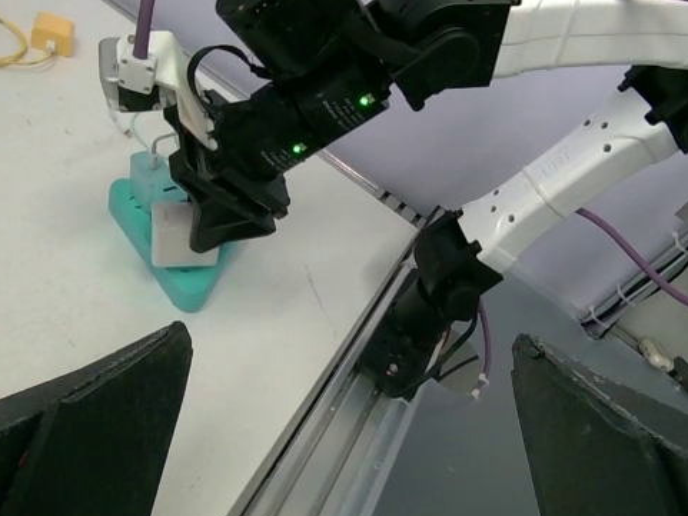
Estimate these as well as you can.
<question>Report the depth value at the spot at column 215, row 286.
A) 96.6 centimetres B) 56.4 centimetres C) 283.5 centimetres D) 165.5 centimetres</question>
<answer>B) 56.4 centimetres</answer>
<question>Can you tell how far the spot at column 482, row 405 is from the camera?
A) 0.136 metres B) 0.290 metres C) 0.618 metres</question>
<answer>C) 0.618 metres</answer>
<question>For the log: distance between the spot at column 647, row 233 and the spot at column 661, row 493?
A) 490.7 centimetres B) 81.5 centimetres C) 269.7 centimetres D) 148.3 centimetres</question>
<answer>B) 81.5 centimetres</answer>
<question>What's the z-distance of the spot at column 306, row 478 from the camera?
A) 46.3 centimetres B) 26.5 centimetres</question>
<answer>A) 46.3 centimetres</answer>
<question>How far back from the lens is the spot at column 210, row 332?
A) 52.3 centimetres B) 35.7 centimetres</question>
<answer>A) 52.3 centimetres</answer>
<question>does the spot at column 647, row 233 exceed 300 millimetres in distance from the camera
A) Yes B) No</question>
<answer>A) Yes</answer>
